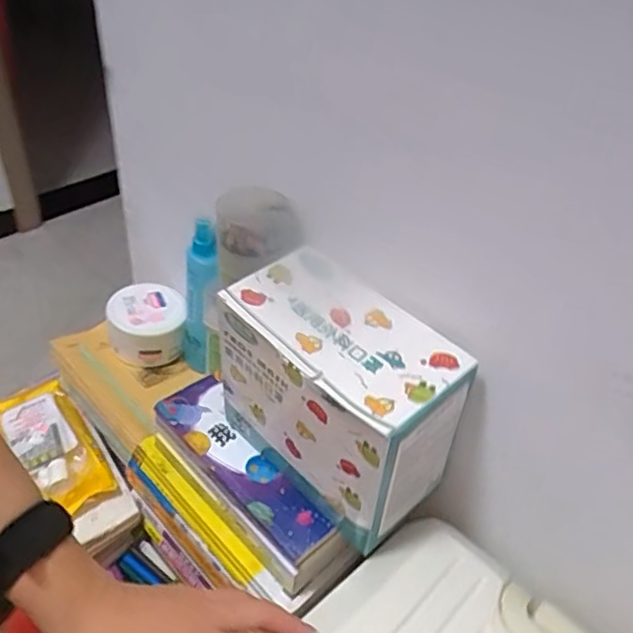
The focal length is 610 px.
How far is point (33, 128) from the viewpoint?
2.027 metres

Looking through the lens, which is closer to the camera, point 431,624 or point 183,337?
point 431,624

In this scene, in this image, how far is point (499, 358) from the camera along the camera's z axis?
437 millimetres

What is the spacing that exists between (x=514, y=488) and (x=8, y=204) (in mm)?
2063

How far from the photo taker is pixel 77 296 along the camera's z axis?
205.7cm

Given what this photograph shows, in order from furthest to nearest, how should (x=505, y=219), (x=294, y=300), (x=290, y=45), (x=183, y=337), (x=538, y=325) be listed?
(x=183, y=337), (x=294, y=300), (x=290, y=45), (x=538, y=325), (x=505, y=219)

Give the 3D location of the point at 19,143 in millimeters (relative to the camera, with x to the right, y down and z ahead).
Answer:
(-993, -576, 2047)

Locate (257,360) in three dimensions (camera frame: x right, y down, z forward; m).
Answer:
(-0.047, 0.035, 0.488)

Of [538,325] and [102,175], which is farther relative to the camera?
[102,175]

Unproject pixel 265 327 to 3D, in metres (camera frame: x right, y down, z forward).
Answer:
(-0.039, 0.009, 0.470)

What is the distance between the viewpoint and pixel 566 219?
0.968 feet

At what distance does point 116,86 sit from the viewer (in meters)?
0.696

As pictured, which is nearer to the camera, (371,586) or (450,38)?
(450,38)

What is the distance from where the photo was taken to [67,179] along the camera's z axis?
205.2cm

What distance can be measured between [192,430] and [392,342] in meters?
0.228

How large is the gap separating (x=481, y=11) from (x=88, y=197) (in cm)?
202.3

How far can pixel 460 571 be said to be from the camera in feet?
1.558

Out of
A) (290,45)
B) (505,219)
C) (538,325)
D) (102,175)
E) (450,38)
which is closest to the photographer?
(450,38)

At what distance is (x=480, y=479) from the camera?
1.652ft

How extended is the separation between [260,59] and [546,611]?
1.555ft

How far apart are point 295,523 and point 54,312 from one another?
177.5 centimetres

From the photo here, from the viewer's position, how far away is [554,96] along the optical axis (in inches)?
8.25

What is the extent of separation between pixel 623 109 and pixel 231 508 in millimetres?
486
